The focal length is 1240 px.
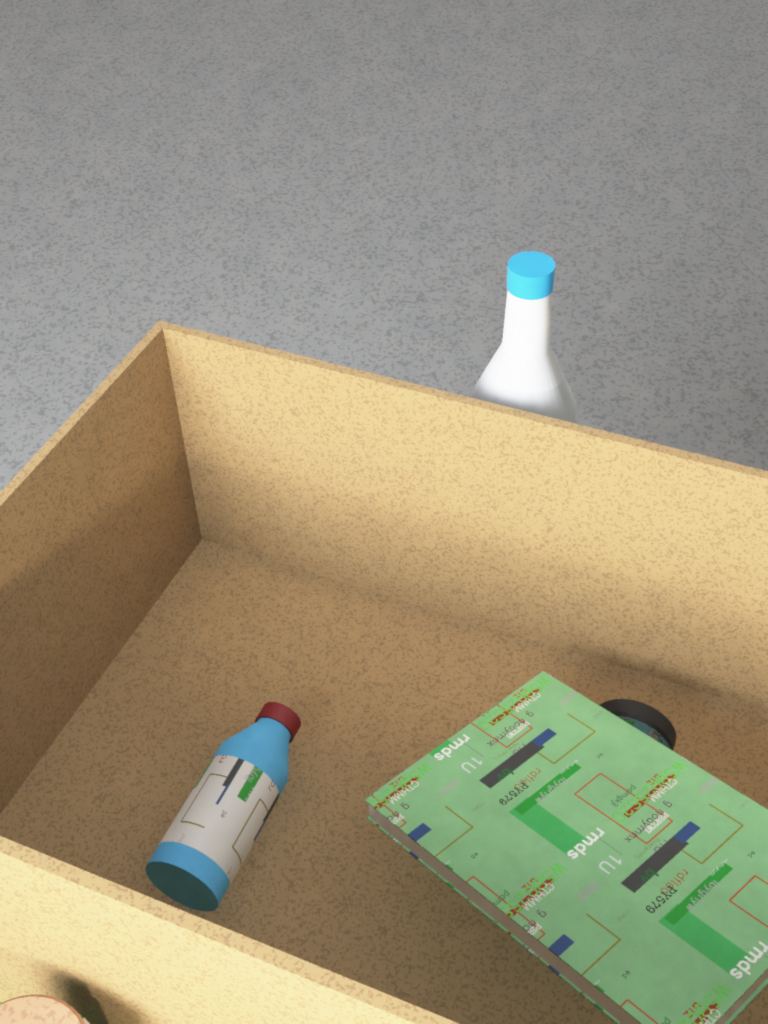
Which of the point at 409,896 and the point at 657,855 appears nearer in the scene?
the point at 657,855

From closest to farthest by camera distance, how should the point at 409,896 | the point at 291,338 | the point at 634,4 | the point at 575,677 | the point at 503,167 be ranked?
the point at 409,896 < the point at 575,677 < the point at 291,338 < the point at 503,167 < the point at 634,4

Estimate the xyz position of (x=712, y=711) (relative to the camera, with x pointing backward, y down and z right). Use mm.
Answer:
(-900, 145, 239)

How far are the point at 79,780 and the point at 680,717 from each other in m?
0.43

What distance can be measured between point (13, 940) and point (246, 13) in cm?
331.2

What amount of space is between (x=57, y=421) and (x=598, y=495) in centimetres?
163.3

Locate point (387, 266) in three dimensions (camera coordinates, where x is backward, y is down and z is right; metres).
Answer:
(-2.603, -0.516, 0.007)

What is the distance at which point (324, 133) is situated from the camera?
3.02 meters

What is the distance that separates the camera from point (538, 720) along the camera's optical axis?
0.82 m

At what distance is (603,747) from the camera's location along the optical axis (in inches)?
31.25

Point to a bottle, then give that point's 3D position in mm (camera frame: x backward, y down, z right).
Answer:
(225, 812), at (-793, 192, -101)

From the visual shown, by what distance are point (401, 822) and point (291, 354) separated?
325mm

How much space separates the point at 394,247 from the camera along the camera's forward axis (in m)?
2.65

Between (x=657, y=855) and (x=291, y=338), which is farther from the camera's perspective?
(x=291, y=338)

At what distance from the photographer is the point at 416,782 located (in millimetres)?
780

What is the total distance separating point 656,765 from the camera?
77.8 cm

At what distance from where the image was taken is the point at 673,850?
722mm

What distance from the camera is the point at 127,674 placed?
0.94 metres
